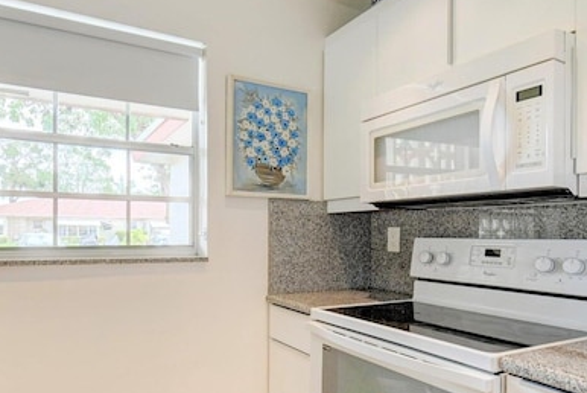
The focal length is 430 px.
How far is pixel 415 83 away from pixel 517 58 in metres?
0.36

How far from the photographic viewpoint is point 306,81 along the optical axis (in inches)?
89.8

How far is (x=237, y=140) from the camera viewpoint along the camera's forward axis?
2.04 m

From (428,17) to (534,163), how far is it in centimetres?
76

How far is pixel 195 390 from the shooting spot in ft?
6.06

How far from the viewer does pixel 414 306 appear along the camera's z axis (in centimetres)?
181

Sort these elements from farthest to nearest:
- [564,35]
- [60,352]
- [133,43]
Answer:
[133,43], [60,352], [564,35]

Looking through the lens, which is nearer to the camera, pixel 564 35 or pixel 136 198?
pixel 564 35

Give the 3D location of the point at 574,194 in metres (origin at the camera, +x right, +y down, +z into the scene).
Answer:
(0.80, 0.00, 1.30)

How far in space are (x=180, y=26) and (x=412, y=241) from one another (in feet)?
4.87

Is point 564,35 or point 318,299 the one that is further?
point 318,299

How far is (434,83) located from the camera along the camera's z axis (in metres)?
1.58

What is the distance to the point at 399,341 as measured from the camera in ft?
4.28

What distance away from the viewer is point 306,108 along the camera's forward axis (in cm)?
226

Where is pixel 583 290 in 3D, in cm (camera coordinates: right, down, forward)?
(91, 30, 141)

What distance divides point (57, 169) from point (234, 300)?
967 mm

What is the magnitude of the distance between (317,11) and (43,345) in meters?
2.05

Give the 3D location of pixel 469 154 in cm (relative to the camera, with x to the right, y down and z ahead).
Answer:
(58, -13, 148)

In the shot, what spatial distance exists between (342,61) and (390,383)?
4.94 ft

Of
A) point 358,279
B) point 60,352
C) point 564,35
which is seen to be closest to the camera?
point 564,35

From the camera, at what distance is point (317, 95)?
2309mm

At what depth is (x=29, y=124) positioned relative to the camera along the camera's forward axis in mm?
1687
